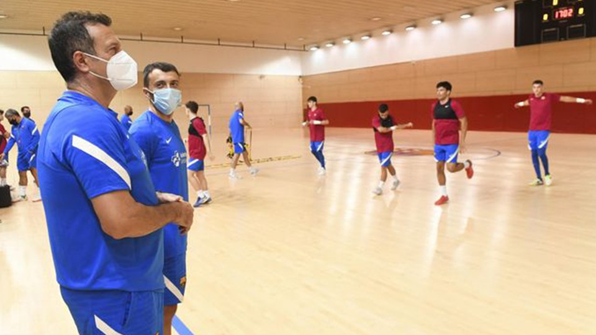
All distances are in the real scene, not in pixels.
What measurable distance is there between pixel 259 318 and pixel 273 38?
2651 cm

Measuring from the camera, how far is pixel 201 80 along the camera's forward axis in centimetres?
2847

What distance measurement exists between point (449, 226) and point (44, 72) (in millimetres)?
23297

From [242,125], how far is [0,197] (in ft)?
17.1

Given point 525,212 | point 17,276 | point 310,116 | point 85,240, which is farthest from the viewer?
point 310,116

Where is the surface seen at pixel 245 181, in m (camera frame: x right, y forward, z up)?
(-1.24, 10.79, -0.33)

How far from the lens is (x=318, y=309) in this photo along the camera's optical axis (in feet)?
12.3

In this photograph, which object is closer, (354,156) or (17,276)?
(17,276)

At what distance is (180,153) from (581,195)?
7.30 m

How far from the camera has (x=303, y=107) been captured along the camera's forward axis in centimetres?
3319

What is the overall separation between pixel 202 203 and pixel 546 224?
18.1ft

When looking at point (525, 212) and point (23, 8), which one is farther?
point (23, 8)

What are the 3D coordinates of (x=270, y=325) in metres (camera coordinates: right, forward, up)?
(-0.21, 3.51, -1.21)

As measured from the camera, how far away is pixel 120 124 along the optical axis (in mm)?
1623

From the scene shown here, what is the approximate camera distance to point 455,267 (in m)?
4.59

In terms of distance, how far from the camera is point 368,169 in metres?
11.8

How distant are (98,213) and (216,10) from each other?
1969 cm

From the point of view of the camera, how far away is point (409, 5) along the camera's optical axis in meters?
20.2

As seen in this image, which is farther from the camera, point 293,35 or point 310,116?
point 293,35

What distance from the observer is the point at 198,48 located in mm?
28031

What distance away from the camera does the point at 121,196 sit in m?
1.50

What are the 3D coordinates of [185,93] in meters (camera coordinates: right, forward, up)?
(-6.89, 27.94, 4.50)

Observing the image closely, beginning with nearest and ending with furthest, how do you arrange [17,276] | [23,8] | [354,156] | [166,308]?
[166,308]
[17,276]
[354,156]
[23,8]
